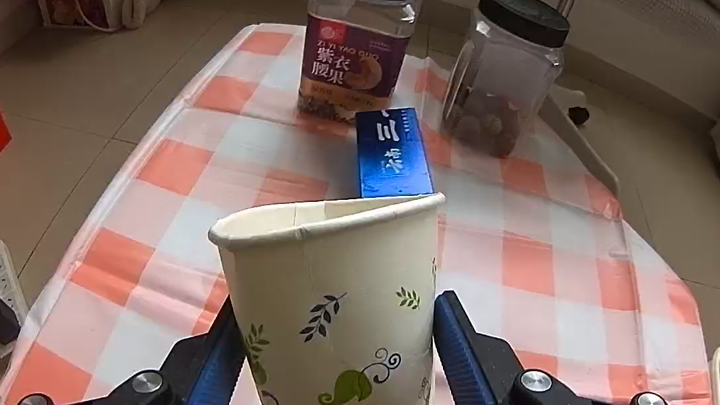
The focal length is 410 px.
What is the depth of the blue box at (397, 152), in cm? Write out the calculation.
Real size ≈ 5.7 cm
Endpoints: (356, 154), (425, 151)
Size in the image = √((425 − 356)² + (154 − 151)²) = 69 px
Depth = focal length × real size / size in the image = 410 × 5.7 / 69 = 33.9 cm
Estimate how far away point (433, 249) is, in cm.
10.4
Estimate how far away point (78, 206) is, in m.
0.622
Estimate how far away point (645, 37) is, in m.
1.013
